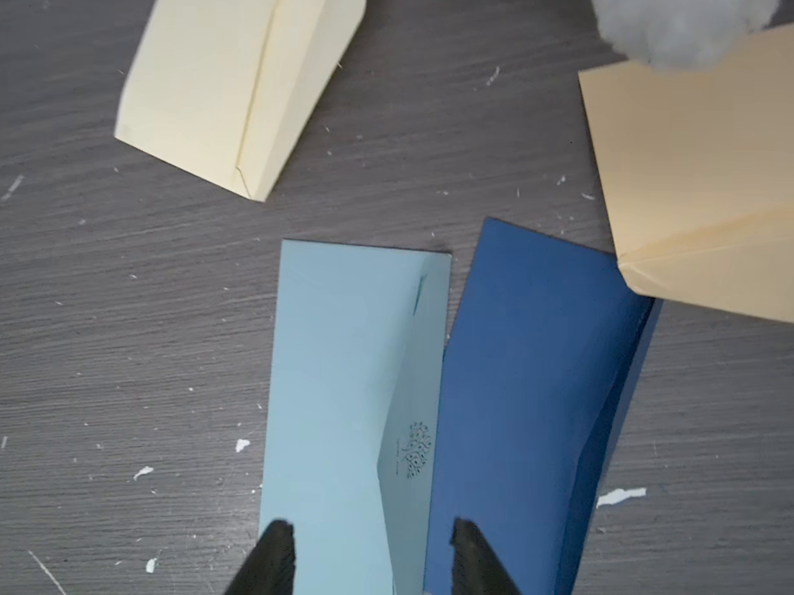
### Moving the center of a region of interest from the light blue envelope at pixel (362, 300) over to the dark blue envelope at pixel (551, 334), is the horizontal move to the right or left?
Right

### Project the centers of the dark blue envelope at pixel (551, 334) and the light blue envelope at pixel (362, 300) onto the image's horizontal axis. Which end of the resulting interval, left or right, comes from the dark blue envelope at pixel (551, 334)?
Right

